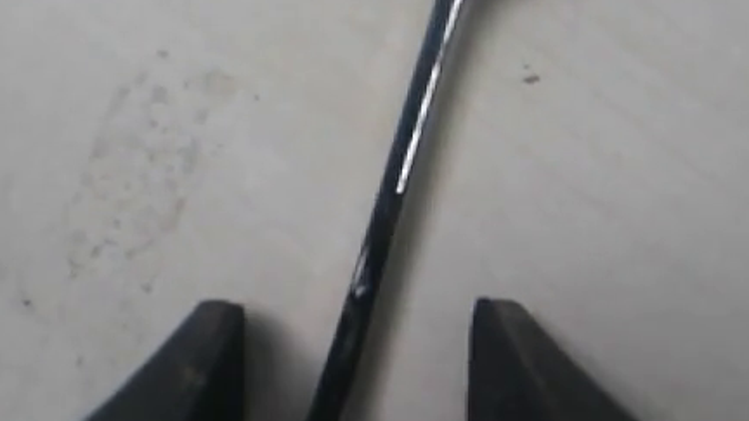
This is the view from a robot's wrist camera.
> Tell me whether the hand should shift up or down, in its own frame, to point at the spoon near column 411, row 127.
up
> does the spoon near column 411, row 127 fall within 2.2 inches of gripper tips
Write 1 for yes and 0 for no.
1
